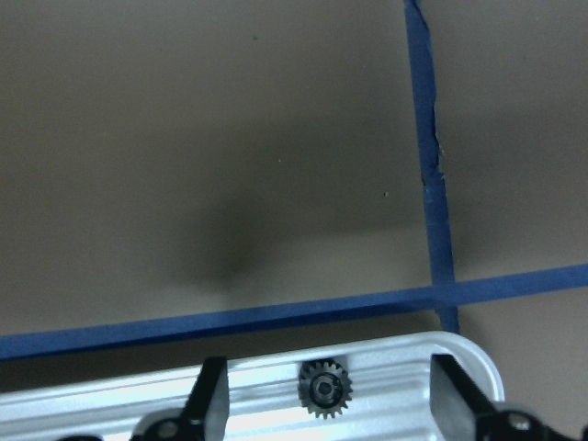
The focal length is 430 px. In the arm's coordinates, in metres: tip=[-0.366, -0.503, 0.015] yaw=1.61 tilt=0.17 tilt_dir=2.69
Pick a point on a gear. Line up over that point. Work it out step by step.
Gear: at (325, 383)
Spot straight below the gripper: (325, 370)
Offset right in the image ~ 0.000 m
Offset up in the image ~ -0.005 m
Image right, in the arm's axes = (cos(yaw), sin(yaw)) = (cos(1.61), sin(1.61)) = (-0.039, 0.999)
Image up, in the arm's axes = (-sin(yaw), cos(yaw)) = (-0.999, -0.039)
Move = offset right * image right + offset up * image up = 0.000 * (-0.039, 0.999) + (-0.005) * (-0.999, -0.039) = (0.005, 0.000) m
Target = tip + move = (-0.366, -0.503) + (0.005, 0.000) = (-0.361, -0.503) m
Length of the move = sqrt(0.005**2 + 0.000**2) = 0.005 m
Lined up already (within 0.02 m)? 0.005 < 0.02, so yes
